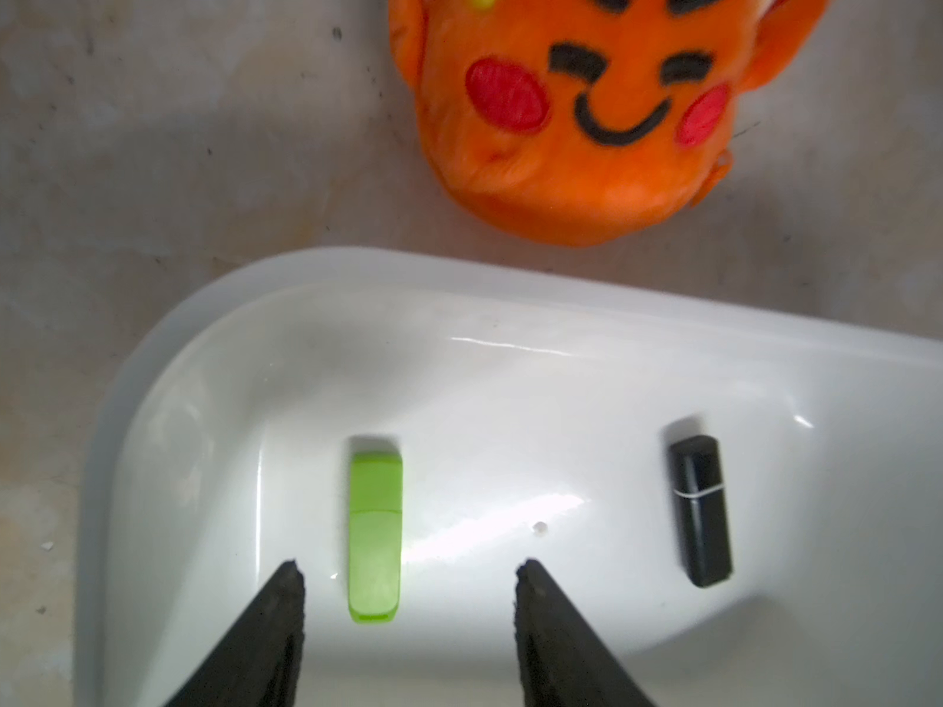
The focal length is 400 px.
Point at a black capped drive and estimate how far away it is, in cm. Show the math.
Location: (700, 510)
Endpoints: (691, 436), (710, 586)
Span in pixels = sqrt((710 - 691)^2 + (586 - 436)^2) = 151 px
True span: about 5.6 cm
Distance = focal length * true span / span in pixels = 400 * 5.6 / 151 = 14.8 cm
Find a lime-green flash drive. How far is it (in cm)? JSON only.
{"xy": [374, 528], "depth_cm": 13.4}
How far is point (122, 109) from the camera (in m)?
0.120
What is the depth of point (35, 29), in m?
0.114
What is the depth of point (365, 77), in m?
0.125
